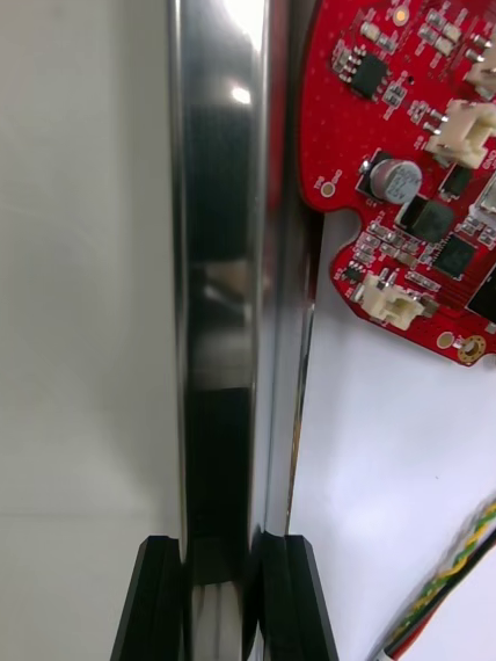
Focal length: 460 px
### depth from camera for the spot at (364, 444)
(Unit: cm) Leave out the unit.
10.9

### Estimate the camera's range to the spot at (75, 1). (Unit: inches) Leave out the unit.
2.9

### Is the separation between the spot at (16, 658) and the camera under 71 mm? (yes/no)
no

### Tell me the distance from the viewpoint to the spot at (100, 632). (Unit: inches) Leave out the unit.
5.2

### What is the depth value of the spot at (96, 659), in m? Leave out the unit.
0.135

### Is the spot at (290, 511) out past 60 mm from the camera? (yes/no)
yes

